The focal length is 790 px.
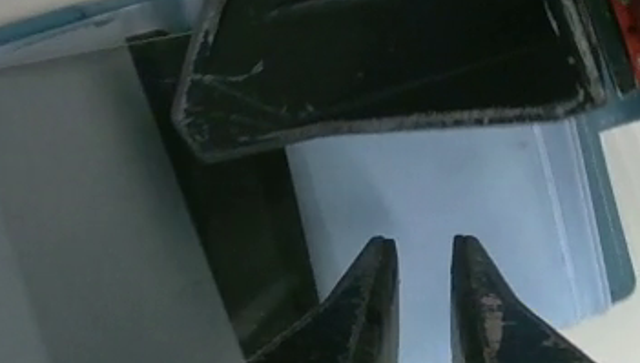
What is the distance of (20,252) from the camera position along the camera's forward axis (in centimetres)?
16.1

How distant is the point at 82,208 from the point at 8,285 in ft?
0.066

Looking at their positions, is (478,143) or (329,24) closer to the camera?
(329,24)

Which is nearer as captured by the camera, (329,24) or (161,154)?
(329,24)

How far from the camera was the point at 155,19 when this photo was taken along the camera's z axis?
16.3 cm

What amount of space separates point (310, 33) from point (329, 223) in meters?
0.056

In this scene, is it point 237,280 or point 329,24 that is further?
point 237,280

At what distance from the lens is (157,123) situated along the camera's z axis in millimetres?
160

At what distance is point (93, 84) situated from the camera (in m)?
0.157

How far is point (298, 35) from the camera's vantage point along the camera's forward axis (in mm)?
127

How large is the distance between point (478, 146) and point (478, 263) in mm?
52

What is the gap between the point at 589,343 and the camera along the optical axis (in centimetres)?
19.7

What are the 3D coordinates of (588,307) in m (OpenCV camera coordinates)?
(0.067, 0.032, 0.191)

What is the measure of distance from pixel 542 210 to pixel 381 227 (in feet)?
0.127

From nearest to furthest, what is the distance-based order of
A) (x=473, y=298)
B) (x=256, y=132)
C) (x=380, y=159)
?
(x=473, y=298)
(x=256, y=132)
(x=380, y=159)

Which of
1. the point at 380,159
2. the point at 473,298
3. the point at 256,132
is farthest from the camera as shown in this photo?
the point at 380,159

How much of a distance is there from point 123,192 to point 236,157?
0.89 inches

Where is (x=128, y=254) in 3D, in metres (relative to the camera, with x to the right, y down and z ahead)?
(-0.037, 0.014, 0.164)

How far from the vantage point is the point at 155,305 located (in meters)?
0.167

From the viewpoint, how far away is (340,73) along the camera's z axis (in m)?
0.129

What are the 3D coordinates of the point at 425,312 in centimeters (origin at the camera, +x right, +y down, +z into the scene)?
(2.5, 3.0, 18.3)

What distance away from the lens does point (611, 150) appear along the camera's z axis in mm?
189
